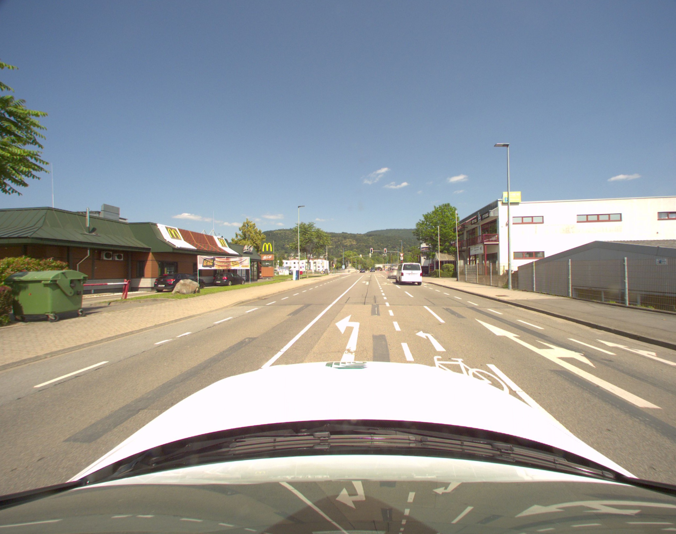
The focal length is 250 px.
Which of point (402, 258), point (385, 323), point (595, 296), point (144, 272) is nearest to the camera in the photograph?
point (385, 323)

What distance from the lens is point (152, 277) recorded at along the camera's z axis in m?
19.8

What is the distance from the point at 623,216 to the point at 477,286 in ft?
77.5

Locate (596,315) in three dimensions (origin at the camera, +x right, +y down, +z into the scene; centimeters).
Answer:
(758, 147, 757)

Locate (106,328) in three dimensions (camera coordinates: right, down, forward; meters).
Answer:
(-6.30, 1.65, 6.73)

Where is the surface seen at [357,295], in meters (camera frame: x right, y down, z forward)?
(0.81, 1.60, 13.50)

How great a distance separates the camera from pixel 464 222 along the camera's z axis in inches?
1577

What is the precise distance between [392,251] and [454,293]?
4418 cm

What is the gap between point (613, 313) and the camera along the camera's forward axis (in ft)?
25.4

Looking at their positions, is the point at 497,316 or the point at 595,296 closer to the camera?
the point at 497,316

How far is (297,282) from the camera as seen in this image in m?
26.0

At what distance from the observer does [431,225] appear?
37.8 meters

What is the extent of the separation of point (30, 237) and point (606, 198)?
1863 inches

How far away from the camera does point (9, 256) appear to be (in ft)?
49.6

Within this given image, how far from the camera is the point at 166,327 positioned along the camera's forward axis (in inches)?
282

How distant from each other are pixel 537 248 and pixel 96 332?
118ft

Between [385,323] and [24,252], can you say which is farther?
[24,252]

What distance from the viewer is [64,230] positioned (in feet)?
49.9

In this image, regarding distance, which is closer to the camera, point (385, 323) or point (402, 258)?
point (385, 323)

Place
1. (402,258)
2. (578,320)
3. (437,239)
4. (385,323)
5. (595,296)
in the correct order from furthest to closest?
(402,258) → (437,239) → (595,296) → (578,320) → (385,323)

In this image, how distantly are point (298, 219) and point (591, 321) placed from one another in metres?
28.4

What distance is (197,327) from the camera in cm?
698

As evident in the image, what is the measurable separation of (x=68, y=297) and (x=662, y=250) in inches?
939
